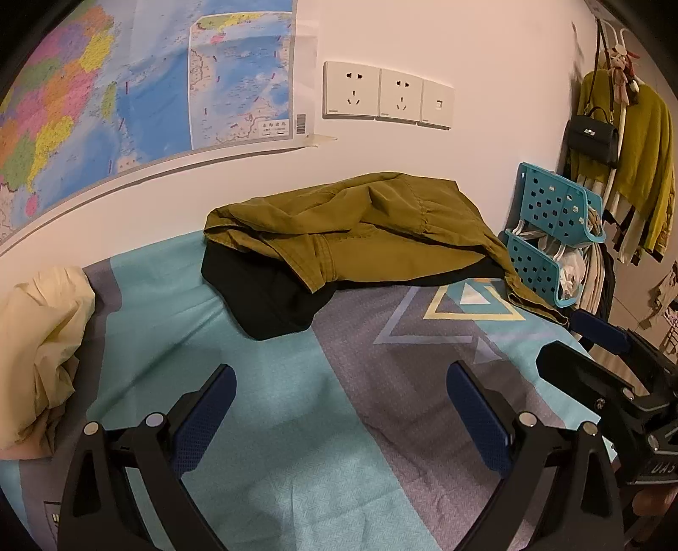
**I want to know how far the surface at (x=237, y=275) is from the camera. Use metres. Answer in JSON.**
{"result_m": 0.279}

**From where this photo was taken, how far away is the surface at (x=276, y=163)? Use metres. Answer in JSON.**
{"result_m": 0.345}

**Estimate how far from the lens the surface at (x=154, y=310) is. Use metres. Answer in JSON.**
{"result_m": 0.269}

**For this image, determine the depth of the surface at (x=168, y=420). Use metres. Answer in JSON.**
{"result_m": 0.063}

**What's the range from the camera to the surface at (x=447, y=188)? Use metres. Answer in JSON.**
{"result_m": 0.387}

